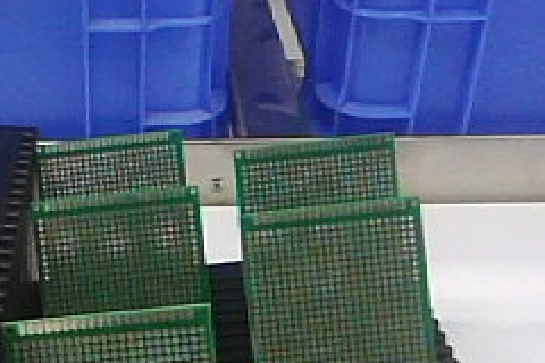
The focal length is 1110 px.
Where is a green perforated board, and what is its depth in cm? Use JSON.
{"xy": [341, 318], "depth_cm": 37.0}
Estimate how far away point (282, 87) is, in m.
0.65
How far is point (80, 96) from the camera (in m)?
0.59
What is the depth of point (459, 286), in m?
0.53
